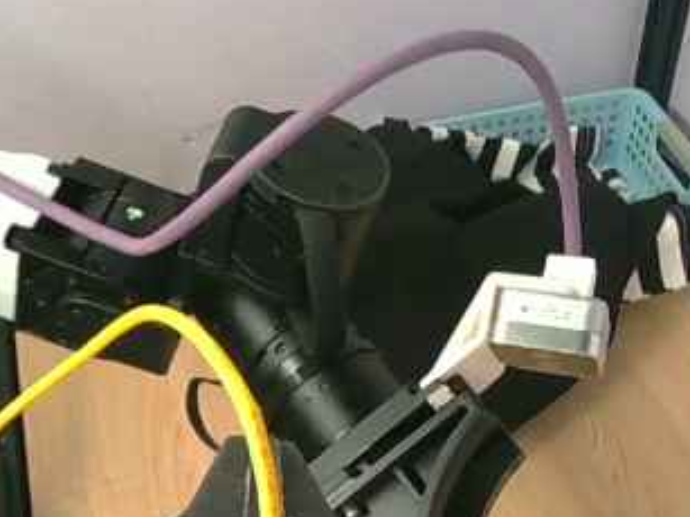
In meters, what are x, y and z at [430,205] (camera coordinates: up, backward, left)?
(0.043, -0.764, -0.071)

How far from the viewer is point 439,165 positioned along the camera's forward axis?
811 millimetres

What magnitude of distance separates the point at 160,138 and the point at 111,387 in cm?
24.7

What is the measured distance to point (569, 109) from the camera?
0.949m

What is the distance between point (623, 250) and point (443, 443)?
0.503 metres

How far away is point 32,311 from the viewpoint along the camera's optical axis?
38.0cm

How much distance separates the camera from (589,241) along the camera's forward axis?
763mm

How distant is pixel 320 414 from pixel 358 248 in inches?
2.70

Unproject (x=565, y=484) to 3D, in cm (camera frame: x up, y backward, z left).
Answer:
(-17.8, -69.0, -17.3)

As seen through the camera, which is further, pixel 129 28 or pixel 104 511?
pixel 129 28

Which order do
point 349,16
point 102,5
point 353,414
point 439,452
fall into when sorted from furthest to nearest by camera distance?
point 349,16
point 102,5
point 353,414
point 439,452

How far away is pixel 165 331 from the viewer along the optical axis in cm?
37.7

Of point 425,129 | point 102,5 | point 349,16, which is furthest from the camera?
point 425,129

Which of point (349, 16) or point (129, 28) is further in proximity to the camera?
point (349, 16)

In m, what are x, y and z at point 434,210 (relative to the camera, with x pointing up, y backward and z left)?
(0.039, -0.756, -0.074)

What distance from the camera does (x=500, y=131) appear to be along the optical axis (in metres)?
0.953

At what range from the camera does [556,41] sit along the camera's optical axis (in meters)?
0.939

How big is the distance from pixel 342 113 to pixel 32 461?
453mm

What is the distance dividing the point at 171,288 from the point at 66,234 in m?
0.050

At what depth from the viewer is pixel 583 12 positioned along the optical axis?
0.927m

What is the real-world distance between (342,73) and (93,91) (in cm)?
23.9

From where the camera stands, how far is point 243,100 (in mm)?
872
